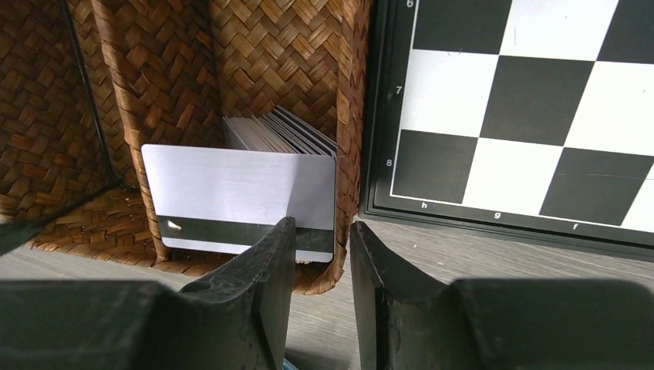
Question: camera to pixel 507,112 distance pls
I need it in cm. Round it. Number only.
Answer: 14

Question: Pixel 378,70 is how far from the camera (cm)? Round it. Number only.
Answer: 15

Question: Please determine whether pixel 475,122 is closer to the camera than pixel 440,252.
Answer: yes

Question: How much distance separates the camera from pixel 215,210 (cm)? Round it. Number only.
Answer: 15

